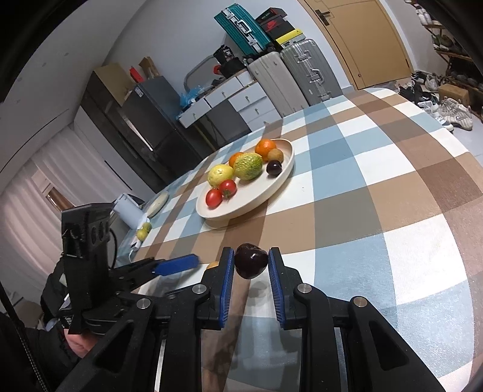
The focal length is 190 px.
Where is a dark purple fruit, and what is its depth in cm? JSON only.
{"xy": [251, 260], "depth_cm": 12.0}
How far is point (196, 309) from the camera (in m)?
0.067
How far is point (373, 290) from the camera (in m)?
0.104
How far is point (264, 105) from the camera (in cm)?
156.0
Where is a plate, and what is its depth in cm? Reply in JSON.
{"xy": [280, 178], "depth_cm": 23.4}
